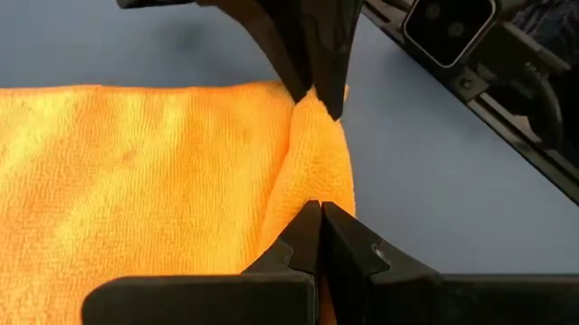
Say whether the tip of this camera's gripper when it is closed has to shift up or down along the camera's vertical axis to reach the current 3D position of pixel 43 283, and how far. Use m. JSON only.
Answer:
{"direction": "down", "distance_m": 0.026}

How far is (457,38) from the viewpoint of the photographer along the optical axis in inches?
6.69

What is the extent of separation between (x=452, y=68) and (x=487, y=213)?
0.301ft

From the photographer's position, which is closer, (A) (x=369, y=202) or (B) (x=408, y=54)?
(A) (x=369, y=202)

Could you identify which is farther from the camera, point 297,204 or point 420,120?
point 420,120

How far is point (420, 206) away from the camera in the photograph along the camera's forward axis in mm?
146

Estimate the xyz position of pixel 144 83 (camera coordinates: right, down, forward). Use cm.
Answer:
(-8.6, -4.8, 17.0)

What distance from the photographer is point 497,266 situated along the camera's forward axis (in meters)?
0.134

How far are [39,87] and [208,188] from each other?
0.381 feet

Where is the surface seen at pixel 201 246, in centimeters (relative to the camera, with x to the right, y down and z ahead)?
(-3.8, 3.4, 12.3)

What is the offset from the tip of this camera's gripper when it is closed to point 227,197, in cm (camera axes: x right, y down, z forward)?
(-4.0, -0.4, 2.5)

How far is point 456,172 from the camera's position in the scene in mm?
160

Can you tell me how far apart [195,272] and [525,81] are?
0.649ft

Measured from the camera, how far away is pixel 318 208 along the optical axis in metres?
0.100

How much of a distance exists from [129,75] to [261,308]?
178 millimetres

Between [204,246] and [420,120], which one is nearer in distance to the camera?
[204,246]

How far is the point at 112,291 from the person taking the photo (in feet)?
0.117

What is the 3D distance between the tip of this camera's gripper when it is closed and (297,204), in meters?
0.010

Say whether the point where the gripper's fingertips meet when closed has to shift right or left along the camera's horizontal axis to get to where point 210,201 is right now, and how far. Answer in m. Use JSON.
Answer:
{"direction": "left", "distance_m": 0.047}

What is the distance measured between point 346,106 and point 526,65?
0.100m

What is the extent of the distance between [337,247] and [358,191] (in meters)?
0.073

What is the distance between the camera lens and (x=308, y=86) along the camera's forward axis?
0.139 m

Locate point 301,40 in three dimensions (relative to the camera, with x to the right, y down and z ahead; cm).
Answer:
(0.4, -5.5, 12.9)

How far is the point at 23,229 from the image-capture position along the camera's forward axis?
117mm

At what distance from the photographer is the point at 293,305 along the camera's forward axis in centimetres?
3.6
